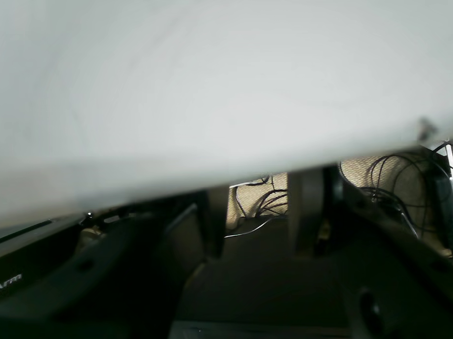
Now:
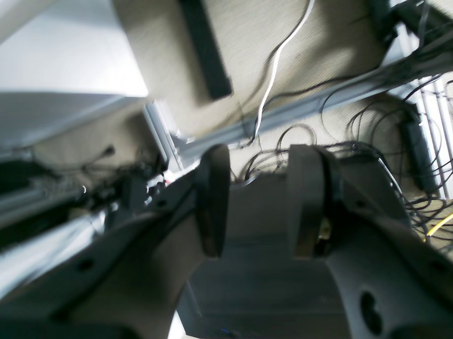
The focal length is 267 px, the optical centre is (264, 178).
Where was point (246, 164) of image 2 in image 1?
[257, 202]
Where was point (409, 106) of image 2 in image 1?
[438, 157]
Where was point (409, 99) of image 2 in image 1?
[438, 151]
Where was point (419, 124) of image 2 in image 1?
[449, 179]
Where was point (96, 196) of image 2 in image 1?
[100, 220]
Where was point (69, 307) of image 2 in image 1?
on the gripper
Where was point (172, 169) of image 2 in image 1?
hidden
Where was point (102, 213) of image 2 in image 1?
hidden
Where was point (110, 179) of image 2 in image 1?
[116, 204]
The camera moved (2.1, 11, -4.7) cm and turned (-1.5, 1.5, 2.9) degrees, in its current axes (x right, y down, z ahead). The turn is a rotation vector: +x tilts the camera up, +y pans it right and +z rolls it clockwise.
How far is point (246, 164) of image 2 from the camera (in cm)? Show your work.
Match in image 1: (257, 202)
Lens distortion: small
Without the rotation = (257, 202) rotated by (1.5, -1.5, -2.9) degrees = (251, 195)
Parallax in y = 195 - 164 = 31 px
Pixels from centre = 195 - 178 = 17 px
Depth = (focal length × move down - pixels from centre × move ahead) / parallax = (267 × 11 - 17 × (-4.7)) / 31 = (2937 - (-79.9)) / 31 = 3016.9 / 31 = 97.3 cm
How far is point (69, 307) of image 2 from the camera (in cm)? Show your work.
Match in image 1: it moves with the camera, so can't triangulate
Estimated depth ≈ 5.0 cm
